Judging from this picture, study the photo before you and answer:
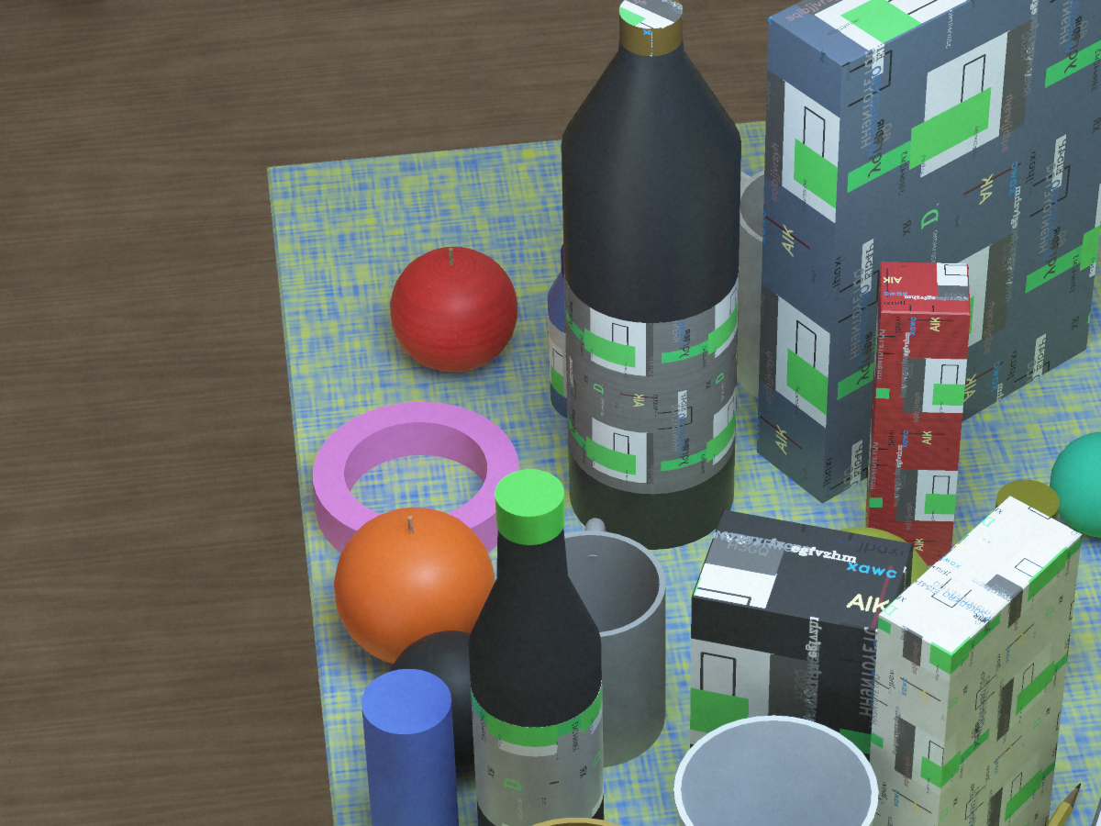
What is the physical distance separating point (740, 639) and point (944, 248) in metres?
0.31

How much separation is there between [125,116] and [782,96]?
1.55m

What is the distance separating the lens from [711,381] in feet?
5.50

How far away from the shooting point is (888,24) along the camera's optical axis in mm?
1597

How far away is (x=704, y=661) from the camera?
1.51 meters

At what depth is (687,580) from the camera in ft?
5.65

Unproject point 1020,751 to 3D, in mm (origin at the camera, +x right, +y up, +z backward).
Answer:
(215, -155, -1519)

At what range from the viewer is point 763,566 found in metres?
1.49

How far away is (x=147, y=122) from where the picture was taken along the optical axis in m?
3.08

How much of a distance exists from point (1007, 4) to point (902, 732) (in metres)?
0.39

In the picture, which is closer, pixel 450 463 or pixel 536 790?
pixel 536 790

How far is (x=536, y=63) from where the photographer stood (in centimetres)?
313.7

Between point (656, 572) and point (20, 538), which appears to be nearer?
point (656, 572)

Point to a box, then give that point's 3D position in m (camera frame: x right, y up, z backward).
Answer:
[920, 183], at (0.186, 0.115, -1.665)

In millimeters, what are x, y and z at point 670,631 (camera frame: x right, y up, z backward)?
(61, -112, -1694)

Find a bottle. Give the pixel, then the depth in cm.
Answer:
[535, 670], 147.0 cm

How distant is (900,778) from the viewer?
1.48 metres

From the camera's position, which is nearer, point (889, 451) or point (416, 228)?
point (889, 451)

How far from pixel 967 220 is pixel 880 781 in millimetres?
349
